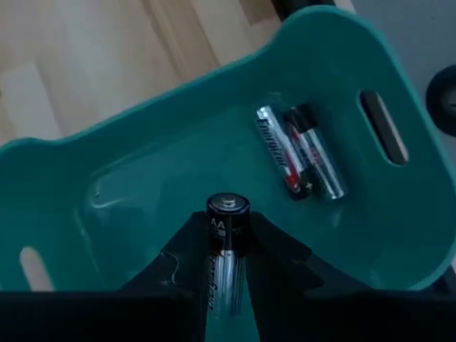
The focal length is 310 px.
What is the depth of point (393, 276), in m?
0.119
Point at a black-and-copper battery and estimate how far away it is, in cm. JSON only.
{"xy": [227, 204], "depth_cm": 9.8}
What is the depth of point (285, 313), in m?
0.064
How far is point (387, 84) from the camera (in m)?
0.110
